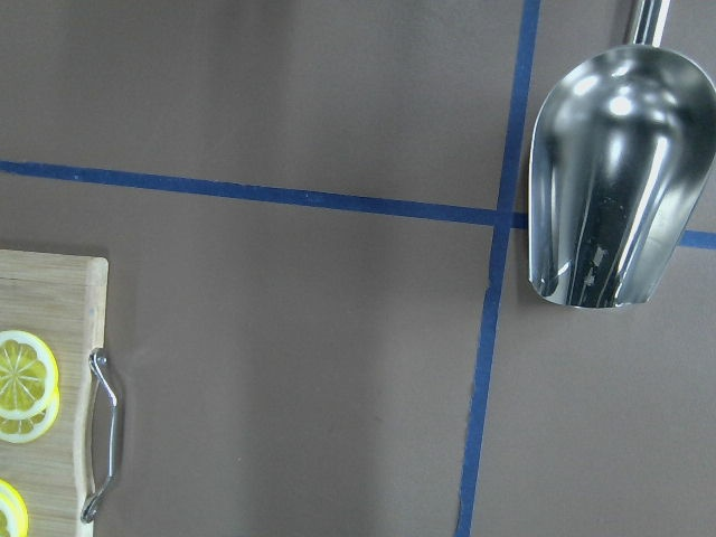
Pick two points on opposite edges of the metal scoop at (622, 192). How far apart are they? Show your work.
True size ≈ 14.4 cm
Edge pixels: (622, 45), (622, 305)
Size in pixels = 305 − 45 = 260 px
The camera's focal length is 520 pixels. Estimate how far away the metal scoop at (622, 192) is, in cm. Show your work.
Depth = focal length × true size / size in pixels = 520 × 14.4 / 260 = 28.8 cm
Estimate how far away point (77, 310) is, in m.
0.342
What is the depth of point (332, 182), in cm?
33.8
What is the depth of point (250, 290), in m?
0.347
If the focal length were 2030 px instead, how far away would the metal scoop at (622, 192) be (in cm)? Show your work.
Depth = focal length × true size / size in pixels = 2030 × 14.4 / 260 = 112.4 cm
